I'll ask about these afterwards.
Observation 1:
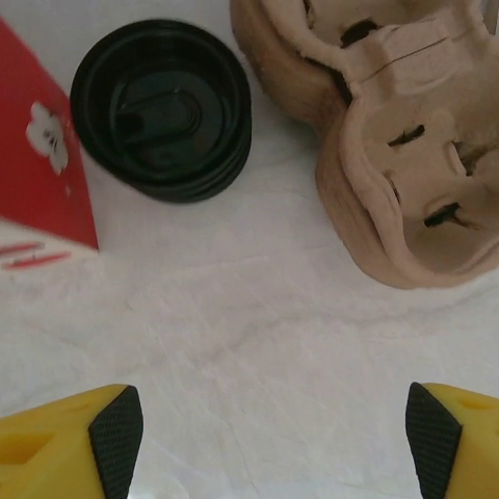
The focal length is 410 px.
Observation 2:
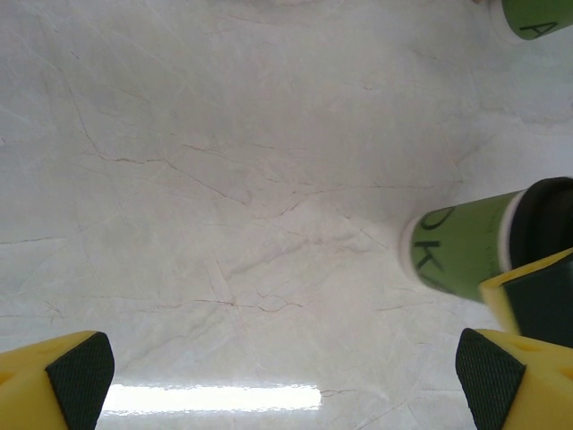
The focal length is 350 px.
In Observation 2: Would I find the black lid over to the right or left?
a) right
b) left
a)
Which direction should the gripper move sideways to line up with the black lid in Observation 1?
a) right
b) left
b)
